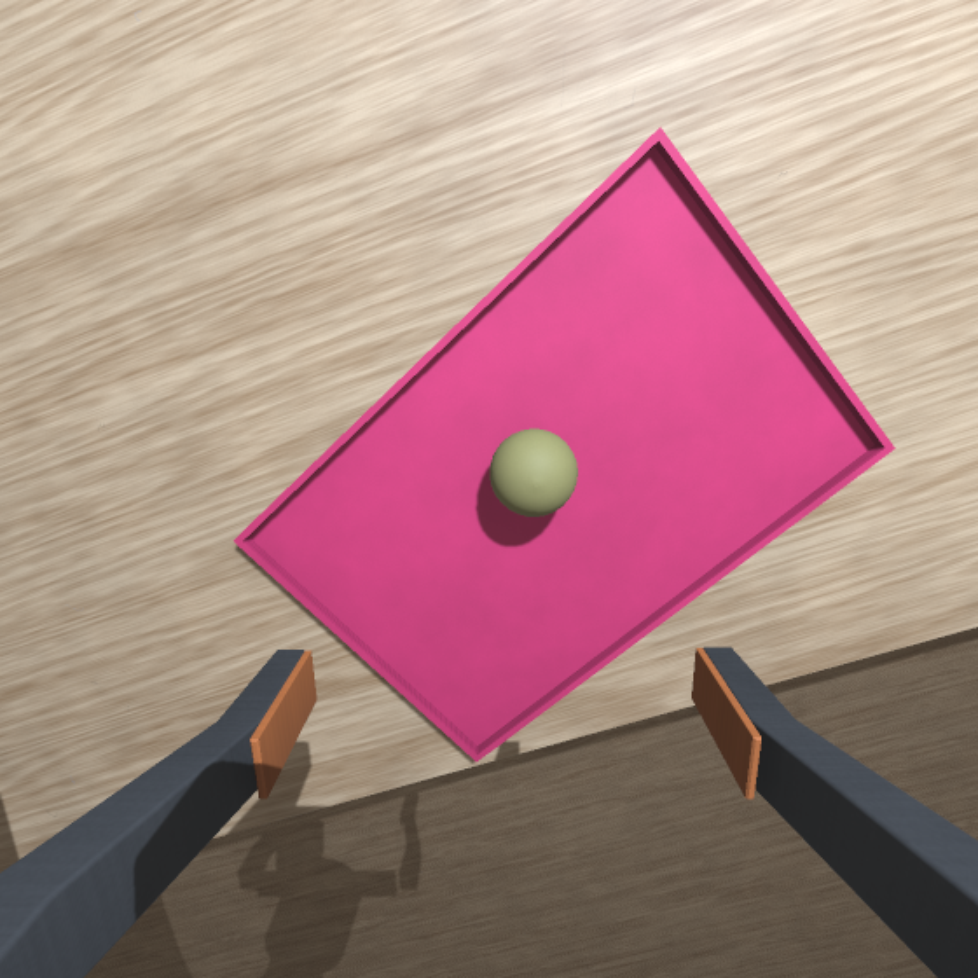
- point (219, 683) depth along approach from the gripper tips: 16 centimetres
- in-plane offset from the tool axis to the tray @ (647, 421): 7 centimetres to the right / 4 centimetres up
- end effector to point (75, 643) axial: 16 centimetres
- the ball @ (533, 472) position wrt fingertips: 1 centimetre to the right / 3 centimetres up / 12 centimetres forward
- the tray @ (647, 421) offset from the gripper tips along pointing direction: 16 centimetres
- hand move to point (935, 449): 23 centimetres to the right / 3 centimetres up / 16 centimetres forward
- end effector lateral offset to point (219, 683): 17 centimetres to the left
